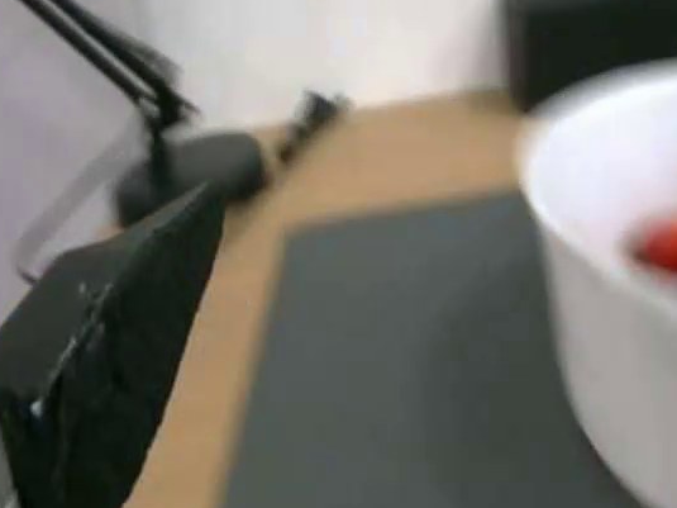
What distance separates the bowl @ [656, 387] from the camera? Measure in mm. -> 206 mm from the camera.
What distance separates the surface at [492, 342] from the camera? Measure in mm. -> 343 mm from the camera.
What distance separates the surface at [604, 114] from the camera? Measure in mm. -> 339 mm from the camera.
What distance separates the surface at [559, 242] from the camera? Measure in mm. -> 228 mm from the camera.
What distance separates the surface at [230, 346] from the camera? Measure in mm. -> 399 mm from the camera.
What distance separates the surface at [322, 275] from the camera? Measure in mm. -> 444 mm from the camera.
